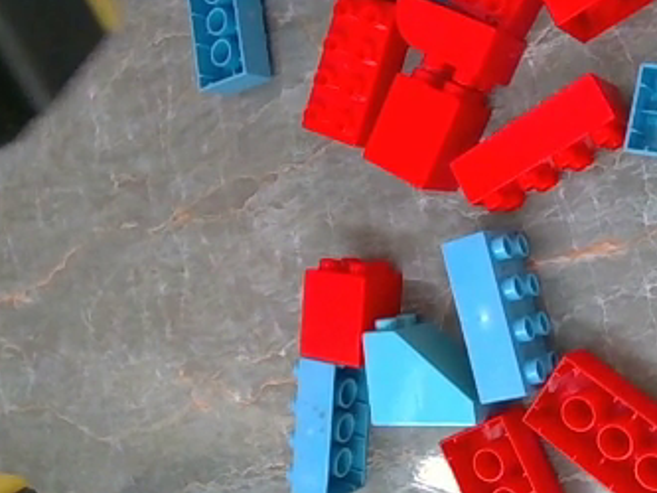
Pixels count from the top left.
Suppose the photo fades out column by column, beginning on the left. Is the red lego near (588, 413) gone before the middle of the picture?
no

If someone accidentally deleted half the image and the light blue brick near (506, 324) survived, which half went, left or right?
left

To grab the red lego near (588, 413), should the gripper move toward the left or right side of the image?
right

